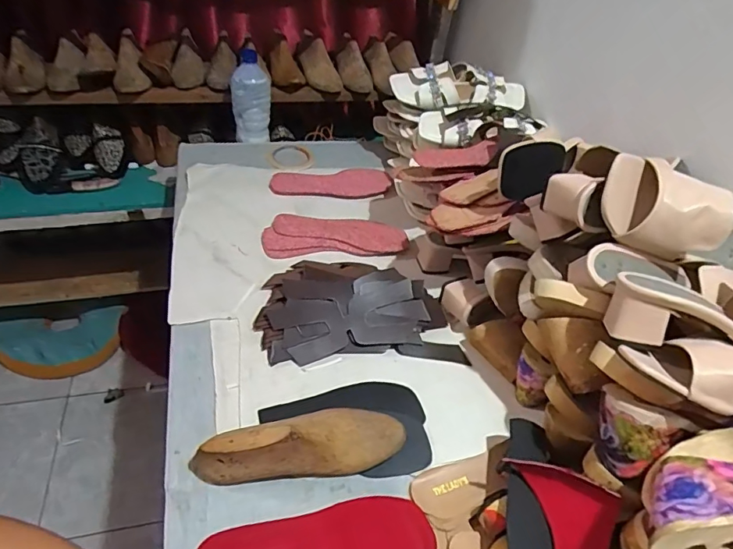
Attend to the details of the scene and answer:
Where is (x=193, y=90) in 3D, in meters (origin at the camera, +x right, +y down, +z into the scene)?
(-0.409, -0.434, 1.161)

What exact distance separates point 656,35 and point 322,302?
71.3 cm

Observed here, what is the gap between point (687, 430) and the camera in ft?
1.598

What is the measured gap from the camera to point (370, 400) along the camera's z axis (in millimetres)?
664

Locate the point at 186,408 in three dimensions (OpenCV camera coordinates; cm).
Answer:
(-22.6, 16.8, 61.8)

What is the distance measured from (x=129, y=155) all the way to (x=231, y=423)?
0.896m

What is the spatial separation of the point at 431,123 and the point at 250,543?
71.7 cm

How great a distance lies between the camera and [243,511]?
546mm

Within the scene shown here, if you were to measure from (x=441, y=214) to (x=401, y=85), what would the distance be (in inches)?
15.02

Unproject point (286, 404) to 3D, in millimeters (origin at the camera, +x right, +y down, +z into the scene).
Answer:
(-105, 172, 649)

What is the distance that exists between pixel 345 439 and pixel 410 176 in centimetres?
44.6

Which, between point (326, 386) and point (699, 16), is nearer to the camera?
point (326, 386)

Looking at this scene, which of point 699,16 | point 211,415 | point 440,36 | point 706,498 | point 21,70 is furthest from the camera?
point 440,36

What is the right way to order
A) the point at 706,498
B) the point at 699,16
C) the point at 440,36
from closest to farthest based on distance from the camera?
the point at 706,498 → the point at 699,16 → the point at 440,36

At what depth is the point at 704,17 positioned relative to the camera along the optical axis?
0.796 m

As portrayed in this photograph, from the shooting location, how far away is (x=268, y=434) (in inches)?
20.99

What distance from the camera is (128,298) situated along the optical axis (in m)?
1.648

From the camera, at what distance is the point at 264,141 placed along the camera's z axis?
1185 mm

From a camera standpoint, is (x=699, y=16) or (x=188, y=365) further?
(x=699, y=16)

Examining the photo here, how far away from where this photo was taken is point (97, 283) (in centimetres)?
152.2

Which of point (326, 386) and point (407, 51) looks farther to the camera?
point (407, 51)

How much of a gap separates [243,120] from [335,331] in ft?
2.197

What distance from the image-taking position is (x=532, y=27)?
3.406 feet
